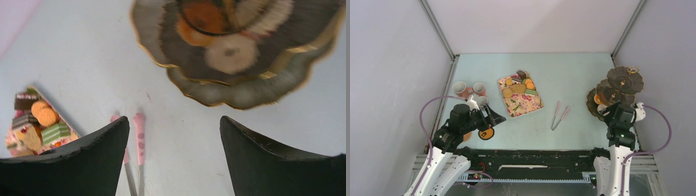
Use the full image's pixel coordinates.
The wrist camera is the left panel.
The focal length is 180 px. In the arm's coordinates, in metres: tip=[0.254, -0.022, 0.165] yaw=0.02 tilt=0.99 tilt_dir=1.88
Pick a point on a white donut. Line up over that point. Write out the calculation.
White donut: at (232, 53)
Spot straight below the gripper: (213, 113)
Offset right in the picture ≈ 0.036 m
Offset up in the picture ≈ 0.086 m
Picture right, in the arm's axes = (cos(yaw), sin(yaw)) = (cos(0.02), sin(0.02)) = (1.000, 0.020)
Picture up, in the arm's axes = (-sin(yaw), cos(yaw)) = (-0.020, 1.000)
Move = offset right × picture right + offset up × picture up = 0.036 × (1.000, 0.020) + 0.086 × (-0.020, 1.000) = (0.034, 0.087) m
Target = tip + move = (0.254, -0.022) + (0.034, 0.087) = (0.288, 0.065) m
Length of the move = √(0.034² + 0.087²) = 0.093 m
Already lined up (within 0.02 m)? 0.093 ≥ 0.02, so no
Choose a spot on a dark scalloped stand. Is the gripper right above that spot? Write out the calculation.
Dark scalloped stand: at (245, 96)
Spot straight below the gripper: (213, 113)
Offset right in the picture ≈ 0.052 m
Offset up in the picture ≈ 0.025 m
Picture right, in the arm's axes = (cos(yaw), sin(yaw)) = (cos(0.02), sin(0.02)) = (1.000, 0.020)
Picture up, in the arm's axes = (-sin(yaw), cos(yaw)) = (-0.020, 1.000)
Move = offset right × picture right + offset up × picture up = 0.052 × (1.000, 0.020) + 0.025 × (-0.020, 1.000) = (0.051, 0.026) m
Target = tip + move = (0.254, -0.022) + (0.051, 0.026) = (0.305, 0.004) m
Length of the move = √(0.051² + 0.026²) = 0.057 m
Lined up (within 0.02 m)? 0.057 ≥ 0.02, so no
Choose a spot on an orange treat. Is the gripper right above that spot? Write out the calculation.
Orange treat: at (204, 18)
Spot straight below the gripper: (213, 113)
Offset right in the picture ≈ -0.002 m
Offset up in the picture ≈ 0.144 m
Picture right, in the arm's axes = (cos(yaw), sin(yaw)) = (cos(0.02), sin(0.02)) = (1.000, 0.020)
Picture up, in the arm's axes = (-sin(yaw), cos(yaw)) = (-0.020, 1.000)
Move = offset right × picture right + offset up × picture up = -0.002 × (1.000, 0.020) + 0.144 × (-0.020, 1.000) = (-0.005, 0.144) m
Target = tip + move = (0.254, -0.022) + (-0.005, 0.144) = (0.249, 0.122) m
Length of the move = √((-0.005)² + 0.144²) = 0.144 m
Lined up (within 0.02 m)? 0.144 ≥ 0.02, so no
